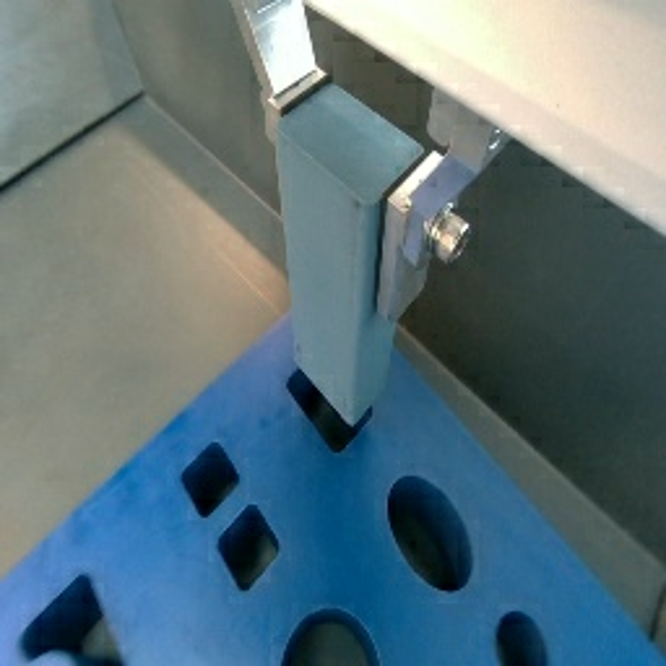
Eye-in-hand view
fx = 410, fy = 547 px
<question>How long would a straight line from pixel <290, 625> to pixel <261, 79> be?
A) 60.9cm
B) 16.2cm
C) 31.4cm</question>
<answer>B</answer>
<question>How long would a straight line from pixel <453, 537> to pixel <427, 50> be?
A) 18.1cm
B) 32.3cm
C) 57.7cm</question>
<answer>A</answer>
<question>How long would a straight line from pixel <248, 435> to pixel <206, 58> be?
A) 43.3cm
B) 75.6cm
C) 24.8cm</question>
<answer>C</answer>
<question>Determine whether pixel <290, 625> is located at a distance greater than 40cm from the camera.
A) No
B) Yes</question>
<answer>A</answer>
<question>Taking 10cm as the threshold, is pixel <453, 537> beyond it from the camera?
A) Yes
B) No</question>
<answer>A</answer>
<question>camera-to-pixel <321, 303> minus camera-to-pixel <261, 79>?
A) 2.5cm
B) 4.4cm</question>
<answer>A</answer>
